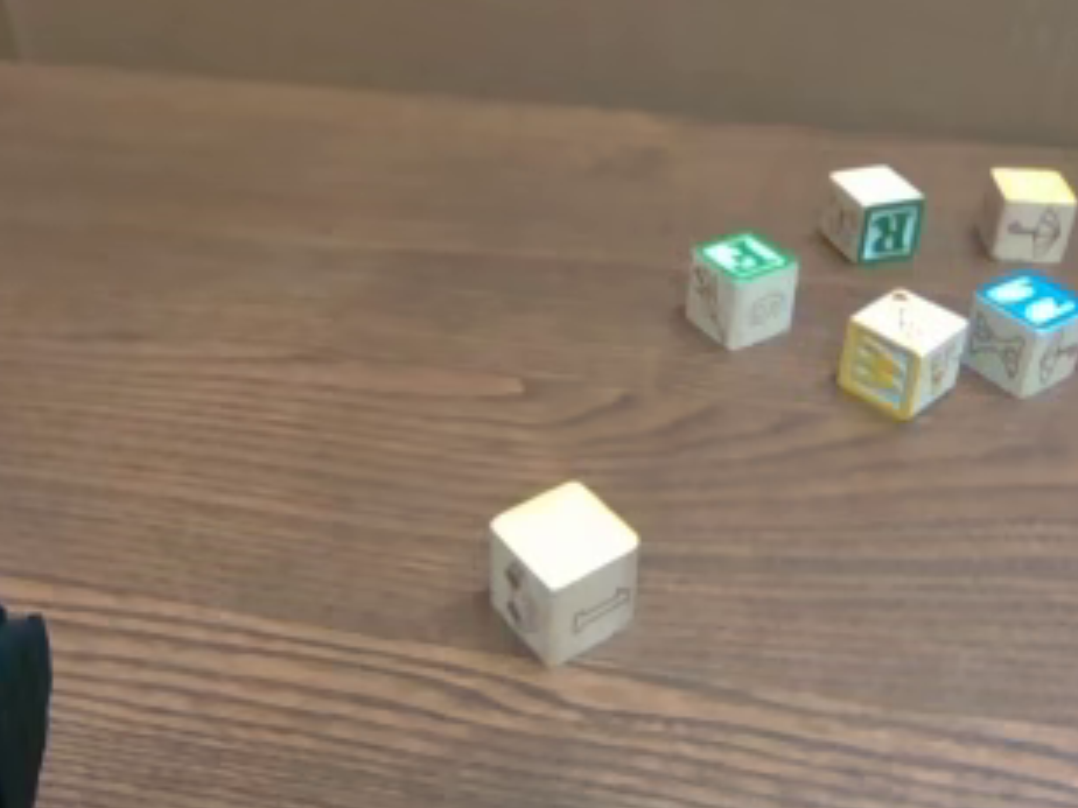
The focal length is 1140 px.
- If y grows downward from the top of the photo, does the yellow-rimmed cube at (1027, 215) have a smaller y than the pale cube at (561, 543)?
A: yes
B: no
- A
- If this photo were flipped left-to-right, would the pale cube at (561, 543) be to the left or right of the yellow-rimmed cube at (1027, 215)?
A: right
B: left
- A
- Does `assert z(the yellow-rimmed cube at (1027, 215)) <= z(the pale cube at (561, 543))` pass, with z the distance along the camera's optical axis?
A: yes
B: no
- B
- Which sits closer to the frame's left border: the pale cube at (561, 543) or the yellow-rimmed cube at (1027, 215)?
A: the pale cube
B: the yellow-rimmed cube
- A
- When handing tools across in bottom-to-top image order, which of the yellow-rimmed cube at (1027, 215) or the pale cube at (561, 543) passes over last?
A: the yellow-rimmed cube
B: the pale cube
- A
